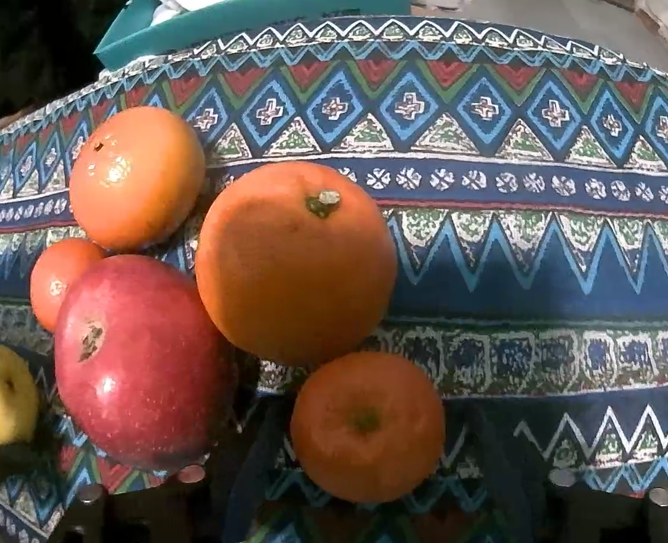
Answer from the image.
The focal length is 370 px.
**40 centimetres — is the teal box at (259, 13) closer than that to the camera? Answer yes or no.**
yes

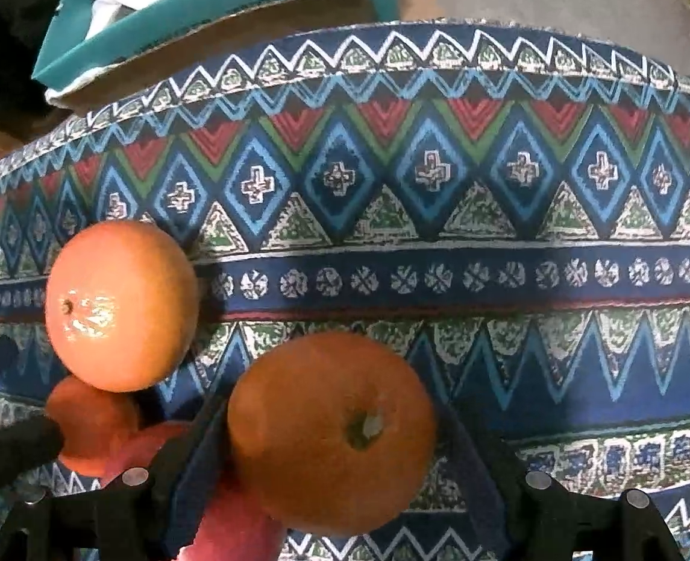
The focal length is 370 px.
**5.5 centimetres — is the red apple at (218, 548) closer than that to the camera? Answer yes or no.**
no

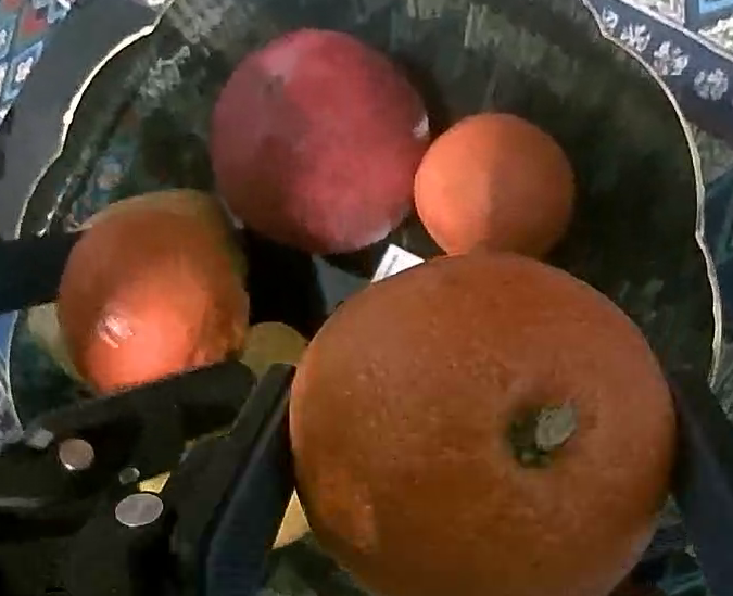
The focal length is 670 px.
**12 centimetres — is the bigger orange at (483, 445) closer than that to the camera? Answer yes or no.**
yes

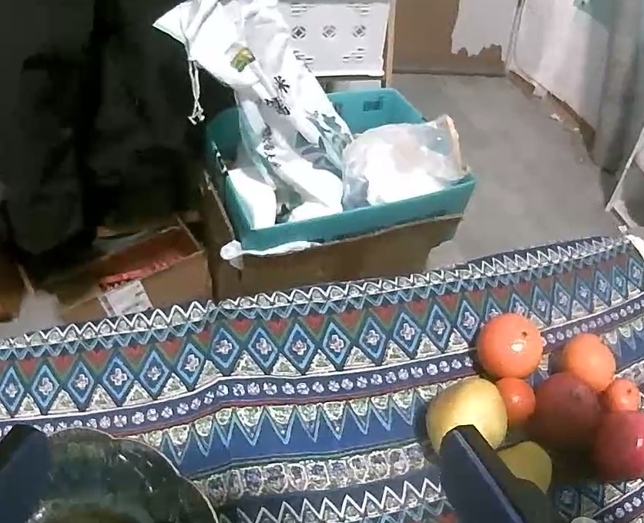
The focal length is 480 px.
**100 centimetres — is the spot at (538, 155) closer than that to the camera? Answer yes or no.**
no

